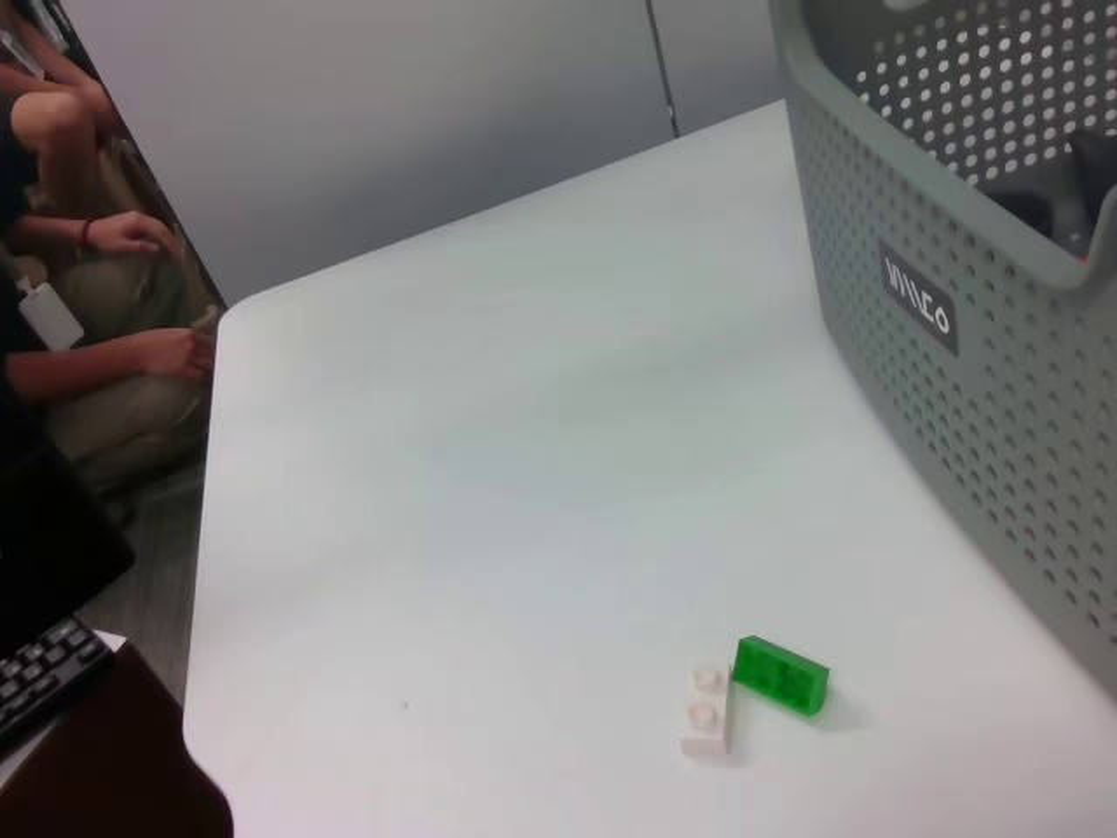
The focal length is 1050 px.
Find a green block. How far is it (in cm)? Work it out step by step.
Position in the image: (789, 680)
Edge pixels: (737, 654), (824, 696)
Size in pixels = √((824 − 737)² + (696 − 654)²) = 97 px
True size ≈ 3.3 cm
Depth = focal length × true size ÷ size in pixels = 1050 × 3.3 ÷ 97 = 35.7 cm
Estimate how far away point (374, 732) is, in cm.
41.0
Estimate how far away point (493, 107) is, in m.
0.81
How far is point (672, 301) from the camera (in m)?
0.58
